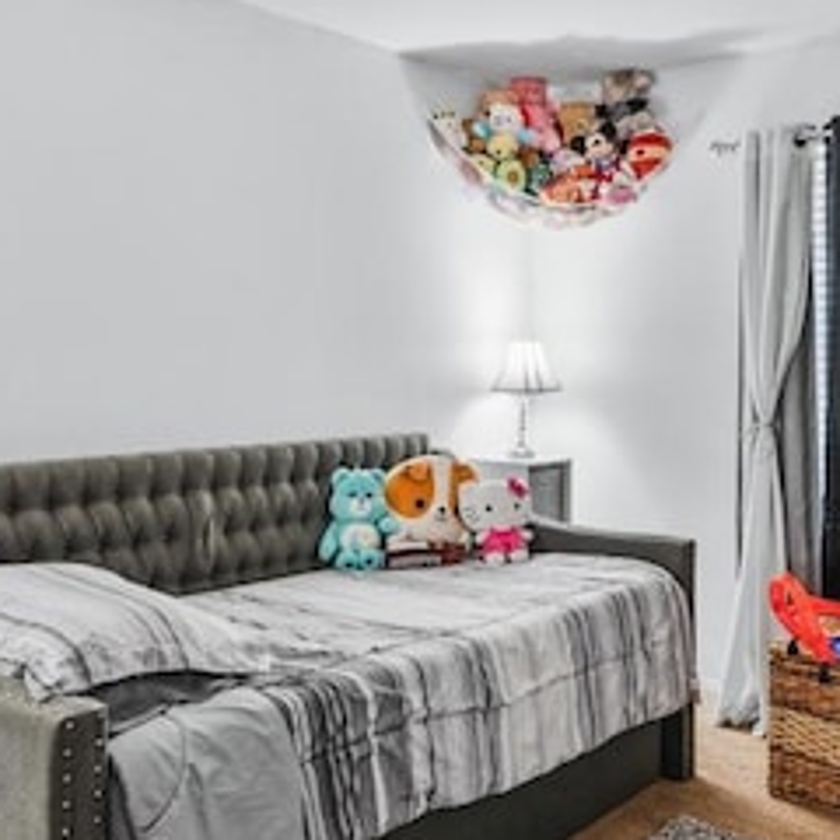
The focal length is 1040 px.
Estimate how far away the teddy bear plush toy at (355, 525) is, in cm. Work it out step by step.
Edge pixels: (355, 467), (355, 571)
Physical span ≈ 34.5 cm
Apparent span = 571 − 467 = 104 px
Depth = focal length × physical span / apparent span = 1040 × 34.5 / 104 = 345.0 cm
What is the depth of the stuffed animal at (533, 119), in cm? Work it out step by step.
Edge pixels: (526, 76), (554, 152)
Physical span ≈ 32.6 cm
Apparent span = √((554 − 526)² + (152 − 76)²) = 81 px
Depth = focal length × physical span / apparent span = 1040 × 32.6 / 81 = 418.6 cm
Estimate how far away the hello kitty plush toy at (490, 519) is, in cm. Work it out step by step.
Edge pixels: (495, 477), (495, 564)
Physical span ≈ 28.9 cm
Apparent span = 564 − 477 = 87 px
Depth = focal length × physical span / apparent span = 1040 × 28.9 / 87 = 345.5 cm
